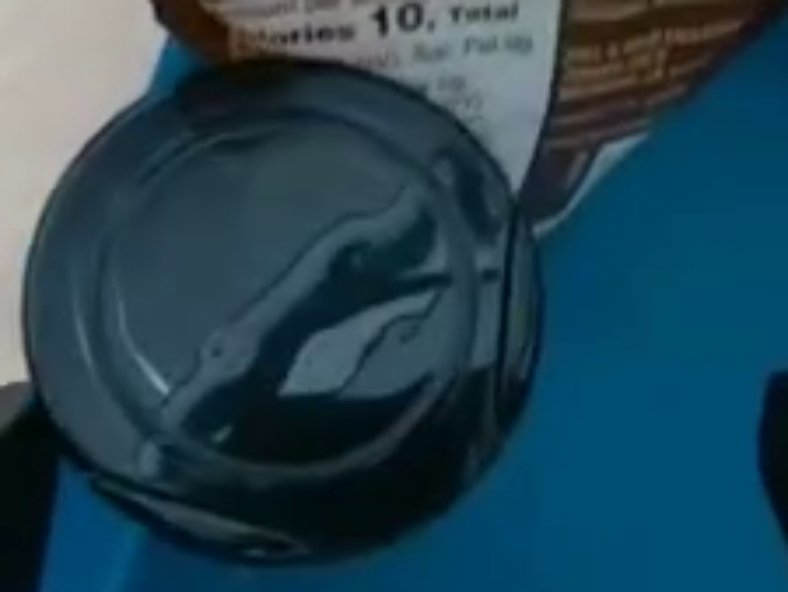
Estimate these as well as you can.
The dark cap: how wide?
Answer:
4.2 cm or so.
